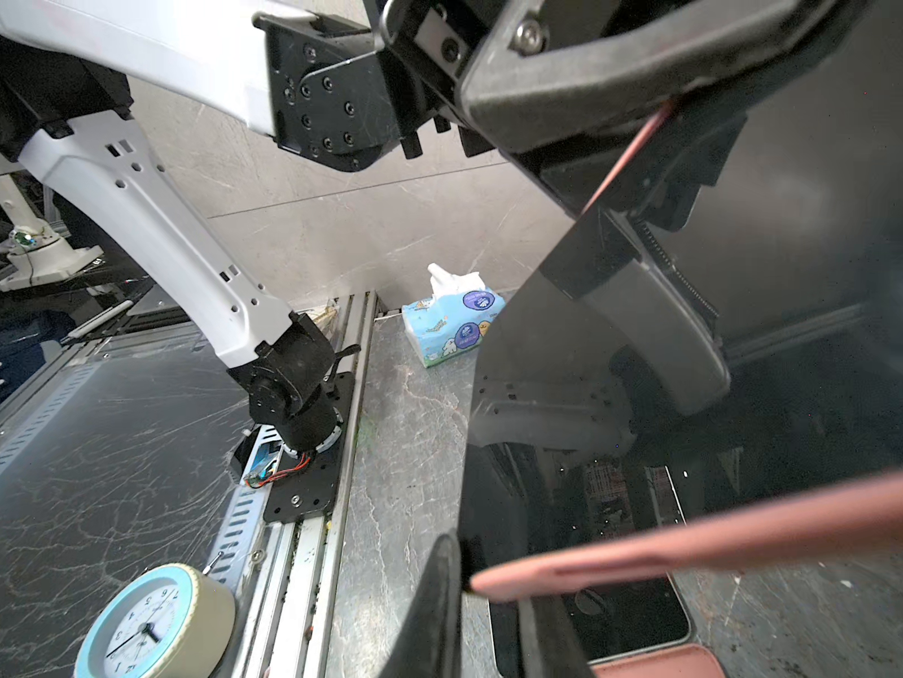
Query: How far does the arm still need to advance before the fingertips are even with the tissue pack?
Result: Approx. 41.1 cm
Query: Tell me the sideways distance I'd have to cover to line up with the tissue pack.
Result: Left 6.2 cm
